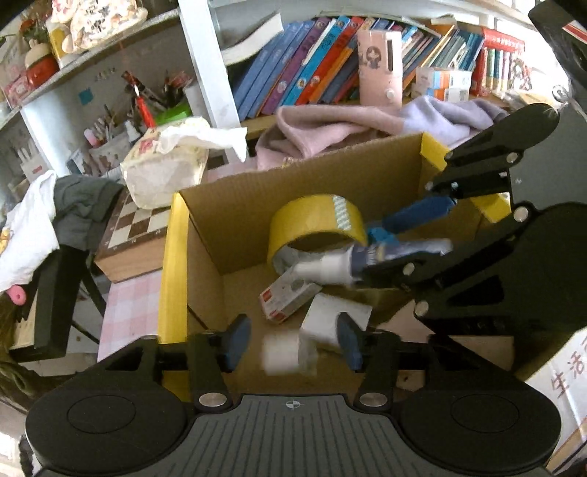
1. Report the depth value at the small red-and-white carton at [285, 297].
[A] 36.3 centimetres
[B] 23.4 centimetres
B
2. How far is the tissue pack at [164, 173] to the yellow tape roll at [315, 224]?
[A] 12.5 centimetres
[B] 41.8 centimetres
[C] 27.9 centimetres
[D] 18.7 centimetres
D
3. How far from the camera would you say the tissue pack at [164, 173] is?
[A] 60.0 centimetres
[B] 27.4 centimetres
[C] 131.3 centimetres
B
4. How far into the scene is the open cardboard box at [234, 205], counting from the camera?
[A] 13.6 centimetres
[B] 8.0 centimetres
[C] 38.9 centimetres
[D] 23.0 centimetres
D
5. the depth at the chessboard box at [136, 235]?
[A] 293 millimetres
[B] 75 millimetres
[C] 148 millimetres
A
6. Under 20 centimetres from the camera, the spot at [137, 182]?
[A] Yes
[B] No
B
